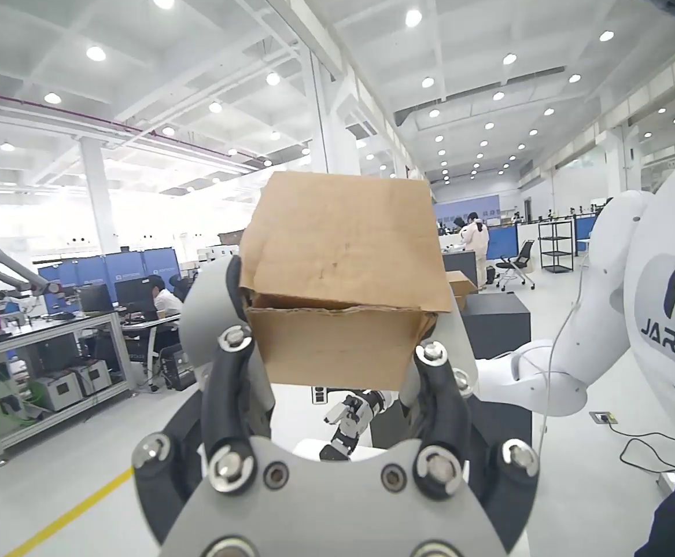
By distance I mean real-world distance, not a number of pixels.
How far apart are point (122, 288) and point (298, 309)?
142.20 inches

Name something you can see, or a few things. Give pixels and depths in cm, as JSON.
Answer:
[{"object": "carton", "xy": [343, 245], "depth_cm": 10.6}]

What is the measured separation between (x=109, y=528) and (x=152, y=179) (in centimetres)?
682.9

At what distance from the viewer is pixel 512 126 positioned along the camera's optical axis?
6537 millimetres

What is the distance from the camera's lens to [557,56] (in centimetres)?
444.0

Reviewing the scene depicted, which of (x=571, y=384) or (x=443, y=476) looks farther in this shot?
(x=571, y=384)

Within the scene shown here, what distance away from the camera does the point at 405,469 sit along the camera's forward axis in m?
0.061

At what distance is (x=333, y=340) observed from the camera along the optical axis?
0.360 feet

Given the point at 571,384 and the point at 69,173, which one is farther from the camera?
the point at 69,173

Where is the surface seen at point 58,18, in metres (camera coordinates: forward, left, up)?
(2.977, 3.507, 3.279)

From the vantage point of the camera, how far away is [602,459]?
1.317 metres

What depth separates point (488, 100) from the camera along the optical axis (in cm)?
580.7

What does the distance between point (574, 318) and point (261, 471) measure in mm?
512

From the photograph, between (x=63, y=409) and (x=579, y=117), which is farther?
(x=579, y=117)

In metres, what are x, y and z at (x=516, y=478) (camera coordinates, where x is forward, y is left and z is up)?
(0.065, -0.045, -0.050)

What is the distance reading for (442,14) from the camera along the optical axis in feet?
12.327

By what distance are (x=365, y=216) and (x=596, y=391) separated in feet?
8.755

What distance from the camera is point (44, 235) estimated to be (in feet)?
16.349
